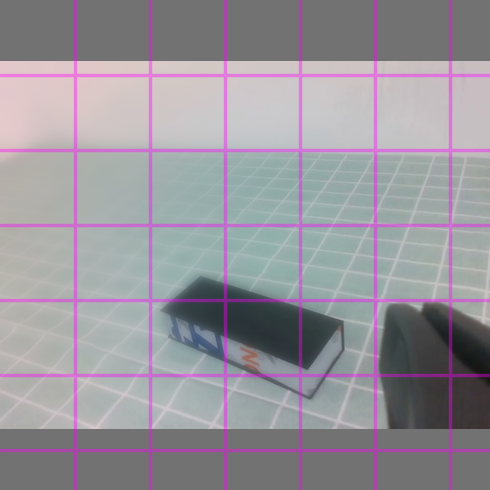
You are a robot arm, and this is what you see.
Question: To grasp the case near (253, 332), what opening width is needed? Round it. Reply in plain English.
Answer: The case near (253, 332) is roughly 7 cm across.

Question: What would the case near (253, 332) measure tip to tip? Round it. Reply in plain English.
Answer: In real life, the case near (253, 332) is about 17 cm long.

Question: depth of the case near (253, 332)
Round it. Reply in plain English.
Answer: From the lens, the case near (253, 332) is about 42 cm away.

